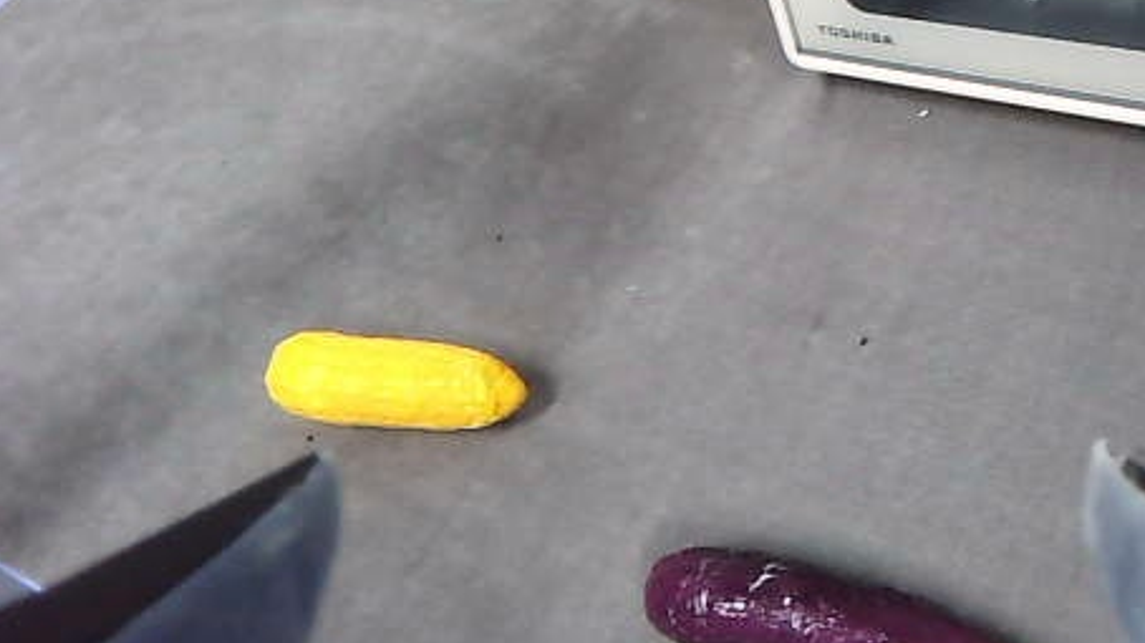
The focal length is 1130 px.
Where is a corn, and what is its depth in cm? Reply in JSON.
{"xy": [329, 376], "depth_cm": 53.2}
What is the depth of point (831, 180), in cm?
57.8
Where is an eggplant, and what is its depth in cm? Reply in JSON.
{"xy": [725, 603], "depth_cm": 42.0}
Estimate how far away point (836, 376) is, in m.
0.510
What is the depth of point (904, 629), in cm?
40.5
